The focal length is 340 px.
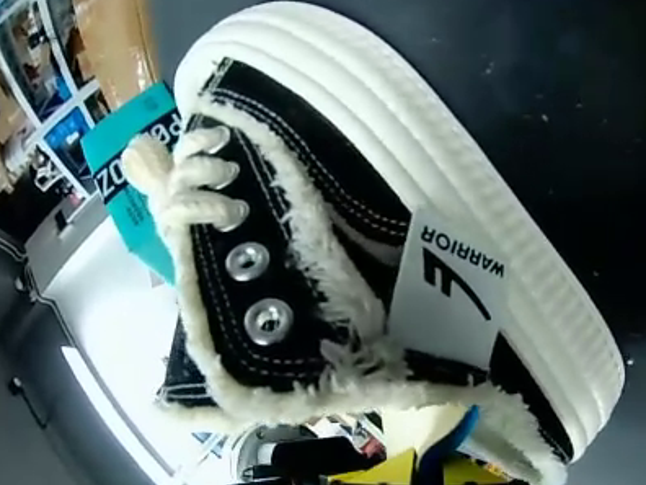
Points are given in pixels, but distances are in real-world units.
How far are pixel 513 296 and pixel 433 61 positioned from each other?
7.7 centimetres

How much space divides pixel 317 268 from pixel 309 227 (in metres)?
0.011

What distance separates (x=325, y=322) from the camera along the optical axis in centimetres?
7.8

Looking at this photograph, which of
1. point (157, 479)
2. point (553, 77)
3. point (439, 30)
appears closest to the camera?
point (553, 77)

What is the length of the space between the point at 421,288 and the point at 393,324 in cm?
1.1

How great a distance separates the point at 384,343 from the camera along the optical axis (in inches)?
2.95

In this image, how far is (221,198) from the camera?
0.096 meters

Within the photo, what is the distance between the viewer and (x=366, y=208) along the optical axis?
0.091m

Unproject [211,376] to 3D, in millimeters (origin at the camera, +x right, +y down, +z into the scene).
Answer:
(-27, 28, 72)

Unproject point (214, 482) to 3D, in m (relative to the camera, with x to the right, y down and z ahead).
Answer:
(-1.144, 2.006, 2.441)

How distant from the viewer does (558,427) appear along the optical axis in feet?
0.248

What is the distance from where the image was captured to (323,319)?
7.8 cm

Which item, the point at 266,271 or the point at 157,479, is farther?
the point at 157,479

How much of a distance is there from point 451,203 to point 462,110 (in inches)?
1.39

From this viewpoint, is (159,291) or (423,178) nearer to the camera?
(423,178)

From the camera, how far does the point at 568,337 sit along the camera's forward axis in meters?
0.077

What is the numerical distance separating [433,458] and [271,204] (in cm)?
8.4

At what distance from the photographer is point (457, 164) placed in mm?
87

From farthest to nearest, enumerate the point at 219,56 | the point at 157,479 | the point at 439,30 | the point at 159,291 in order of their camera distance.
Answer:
the point at 159,291
the point at 157,479
the point at 219,56
the point at 439,30

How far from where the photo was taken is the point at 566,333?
3.05 inches

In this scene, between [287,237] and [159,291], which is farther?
[159,291]

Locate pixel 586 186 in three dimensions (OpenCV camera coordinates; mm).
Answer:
(69, -19, 73)
